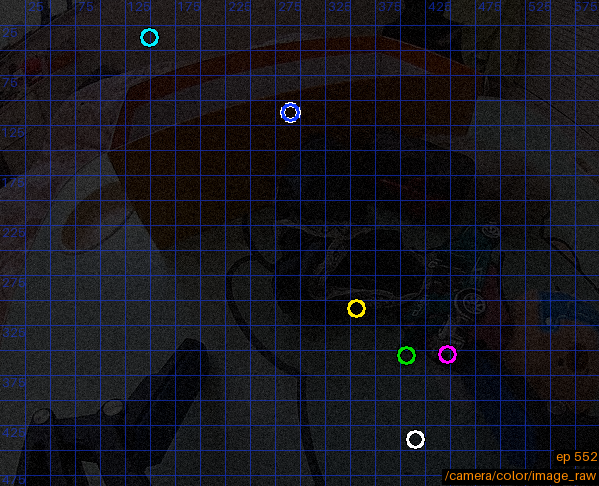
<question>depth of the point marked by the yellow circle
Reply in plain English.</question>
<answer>About 121 mm from the camera.</answer>
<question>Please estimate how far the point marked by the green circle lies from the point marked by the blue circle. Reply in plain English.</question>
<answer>Around 128 mm, point to point.</answer>
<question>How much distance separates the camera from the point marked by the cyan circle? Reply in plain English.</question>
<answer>924 mm or so.</answer>
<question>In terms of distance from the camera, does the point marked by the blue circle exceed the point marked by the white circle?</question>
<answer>Yes</answer>
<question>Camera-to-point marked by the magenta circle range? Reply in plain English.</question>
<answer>About 99 mm from the camera.</answer>
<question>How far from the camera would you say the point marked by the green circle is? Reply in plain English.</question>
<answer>Looks like 117 mm.</answer>
